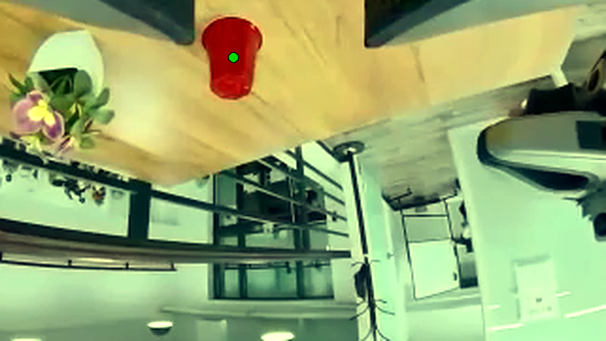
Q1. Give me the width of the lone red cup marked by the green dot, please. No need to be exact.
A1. Roughly 5 cm

